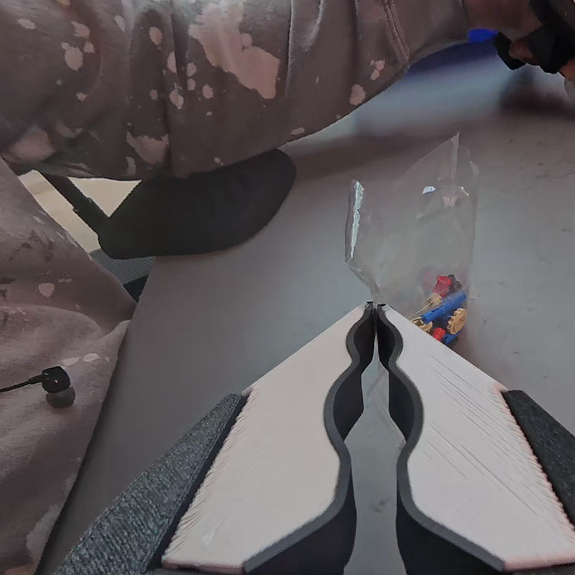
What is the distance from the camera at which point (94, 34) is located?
36.4 centimetres

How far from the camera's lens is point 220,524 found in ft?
0.222

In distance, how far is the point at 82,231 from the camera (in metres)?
1.287

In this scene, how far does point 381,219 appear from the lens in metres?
0.153

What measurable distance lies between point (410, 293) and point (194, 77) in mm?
284

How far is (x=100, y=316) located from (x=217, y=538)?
306mm

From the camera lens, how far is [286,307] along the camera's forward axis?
0.959 feet

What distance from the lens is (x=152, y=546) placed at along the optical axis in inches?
2.60

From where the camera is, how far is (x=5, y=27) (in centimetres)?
33.7

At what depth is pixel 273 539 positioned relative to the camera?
0.063 meters

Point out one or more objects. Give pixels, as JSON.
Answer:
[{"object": "clear bag", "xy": [414, 237]}]

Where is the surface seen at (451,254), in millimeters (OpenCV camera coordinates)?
(62, -12, 159)

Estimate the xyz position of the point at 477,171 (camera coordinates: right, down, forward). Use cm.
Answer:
(13.8, -8.1, 30.9)
